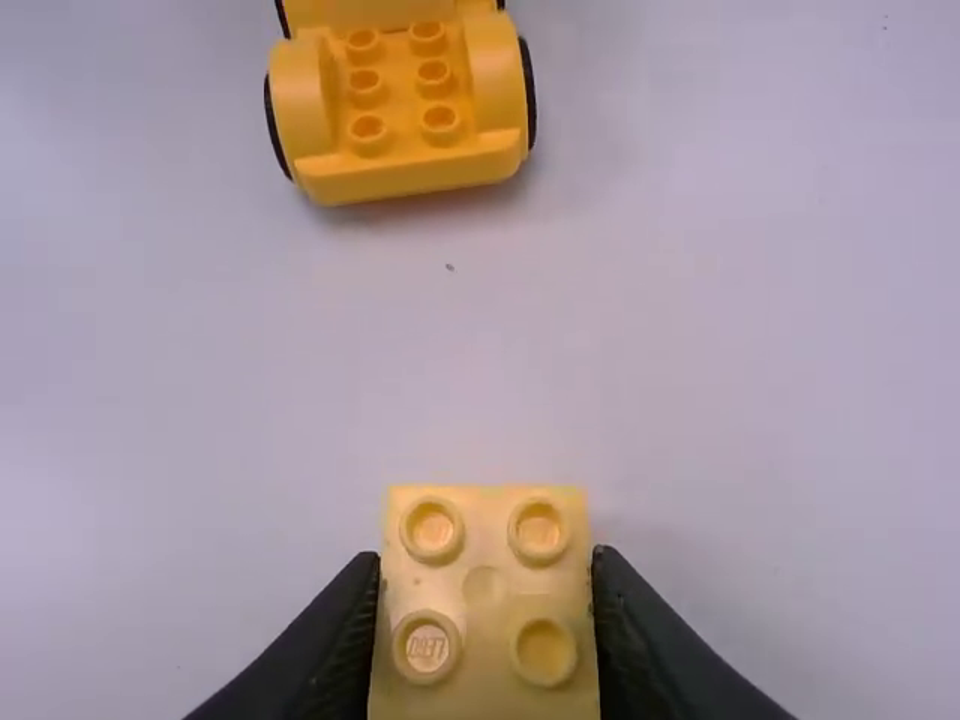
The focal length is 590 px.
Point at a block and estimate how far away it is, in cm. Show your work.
Location: (485, 623)
Endpoints: (380, 603), (588, 603)
Size in pixels = 588 − 380 = 208 px
Actual size ≈ 3.0 cm
Depth = focal length × actual size / size in pixels = 590 × 3.0 / 208 = 8.5 cm
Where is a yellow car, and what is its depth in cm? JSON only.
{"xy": [395, 98], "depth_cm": 13.6}
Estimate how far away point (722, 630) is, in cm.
10.1
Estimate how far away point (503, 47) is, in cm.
12.9
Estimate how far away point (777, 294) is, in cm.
13.2
